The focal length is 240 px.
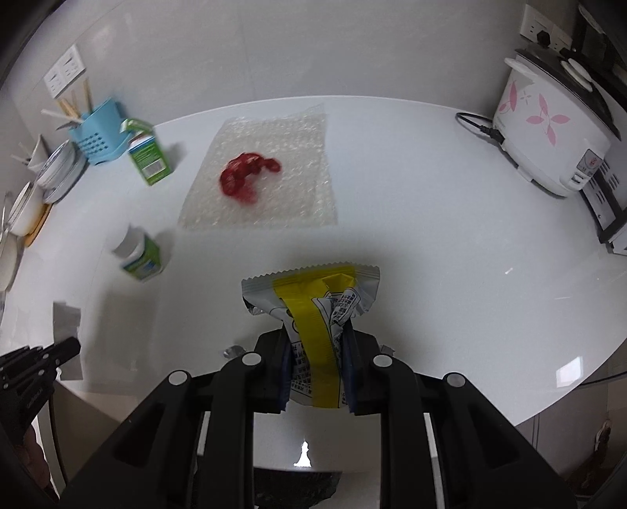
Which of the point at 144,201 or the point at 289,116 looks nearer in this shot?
the point at 144,201

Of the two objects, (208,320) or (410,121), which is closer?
(208,320)

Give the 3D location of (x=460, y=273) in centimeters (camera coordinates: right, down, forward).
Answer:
(14.5, 1.8, 22.0)

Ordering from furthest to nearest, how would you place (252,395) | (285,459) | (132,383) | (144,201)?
(144,201) > (132,383) > (285,459) > (252,395)

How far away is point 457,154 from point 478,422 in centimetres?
37.4

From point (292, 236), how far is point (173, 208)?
172 millimetres

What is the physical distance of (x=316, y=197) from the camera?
0.27 meters

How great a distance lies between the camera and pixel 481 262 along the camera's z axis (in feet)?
0.74

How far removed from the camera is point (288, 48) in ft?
0.99

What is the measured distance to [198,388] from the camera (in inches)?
2.60

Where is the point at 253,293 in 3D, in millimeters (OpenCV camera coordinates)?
(-31, 18, 110)

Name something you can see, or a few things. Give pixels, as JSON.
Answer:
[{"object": "flower-printed rice cooker", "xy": [549, 133]}]

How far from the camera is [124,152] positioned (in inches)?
14.67

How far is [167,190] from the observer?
0.962 feet

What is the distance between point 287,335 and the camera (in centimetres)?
9.5

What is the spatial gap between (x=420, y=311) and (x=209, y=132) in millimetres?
418

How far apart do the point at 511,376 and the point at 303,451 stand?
0.21m

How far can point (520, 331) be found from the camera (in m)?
0.18
